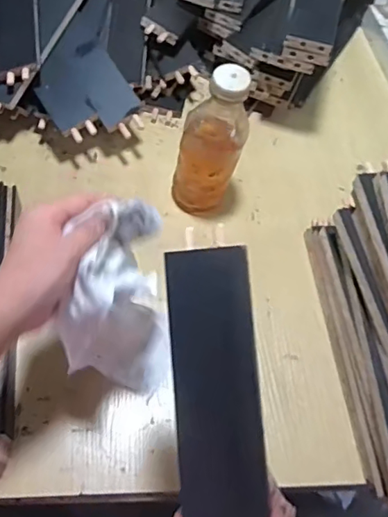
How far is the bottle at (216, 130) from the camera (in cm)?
62.0
